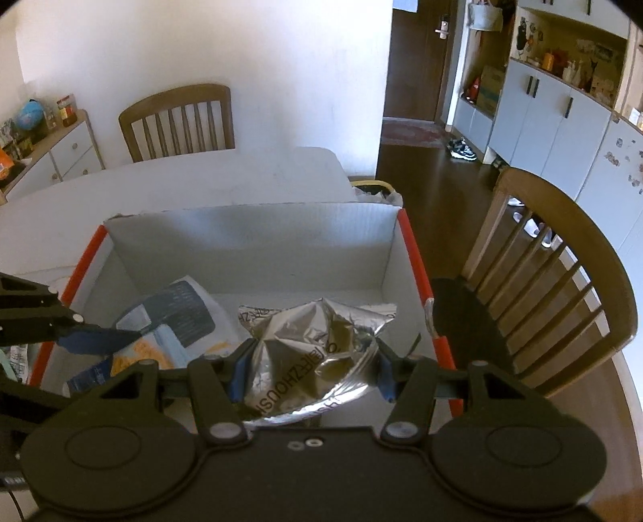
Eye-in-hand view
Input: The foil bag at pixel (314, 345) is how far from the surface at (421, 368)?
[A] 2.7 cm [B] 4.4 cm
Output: [B]
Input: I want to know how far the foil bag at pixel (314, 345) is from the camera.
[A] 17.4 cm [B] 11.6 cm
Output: [B]
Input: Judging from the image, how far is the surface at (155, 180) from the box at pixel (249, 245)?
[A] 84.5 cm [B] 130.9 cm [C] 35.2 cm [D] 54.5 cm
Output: [C]
